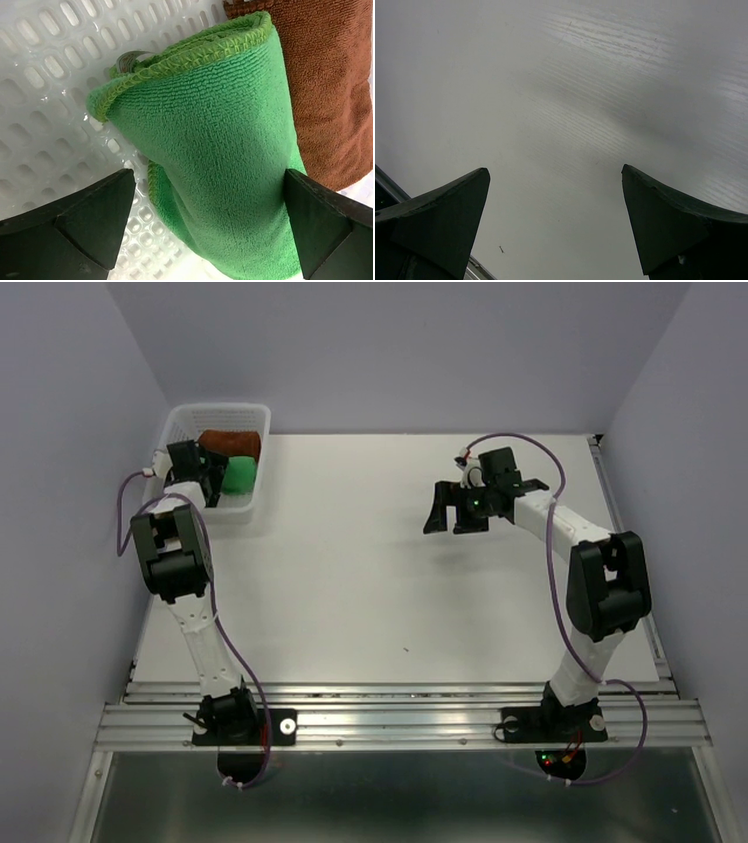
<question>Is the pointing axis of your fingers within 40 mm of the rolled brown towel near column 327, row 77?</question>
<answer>No</answer>
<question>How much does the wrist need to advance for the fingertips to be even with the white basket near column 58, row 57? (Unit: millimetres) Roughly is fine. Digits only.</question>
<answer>25</answer>
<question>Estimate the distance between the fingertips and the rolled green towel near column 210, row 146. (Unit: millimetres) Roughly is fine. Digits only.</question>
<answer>48</answer>
